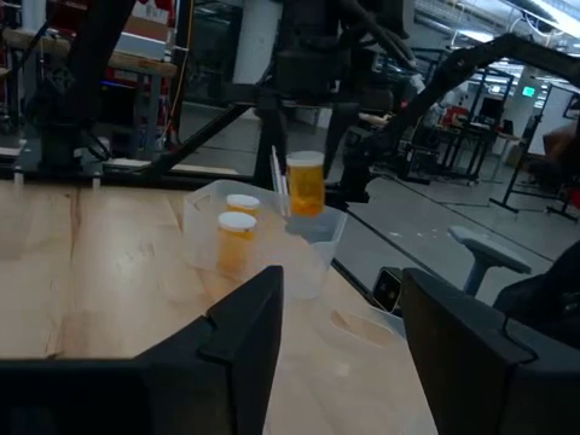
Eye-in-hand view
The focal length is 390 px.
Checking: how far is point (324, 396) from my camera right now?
13.1 inches
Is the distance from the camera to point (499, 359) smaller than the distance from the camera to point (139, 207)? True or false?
true
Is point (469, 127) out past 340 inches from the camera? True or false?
false
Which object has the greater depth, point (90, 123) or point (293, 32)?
point (90, 123)
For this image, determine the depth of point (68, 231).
20.2 inches
